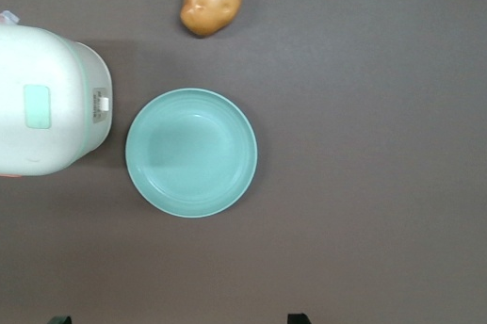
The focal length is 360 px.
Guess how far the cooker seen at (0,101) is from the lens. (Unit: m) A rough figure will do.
0.37 metres

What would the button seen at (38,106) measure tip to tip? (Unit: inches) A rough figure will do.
2 inches

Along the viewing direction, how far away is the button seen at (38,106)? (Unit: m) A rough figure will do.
0.37 metres

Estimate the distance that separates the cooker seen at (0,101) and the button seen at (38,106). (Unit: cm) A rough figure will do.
4 centimetres

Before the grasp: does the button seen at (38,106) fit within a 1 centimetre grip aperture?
no

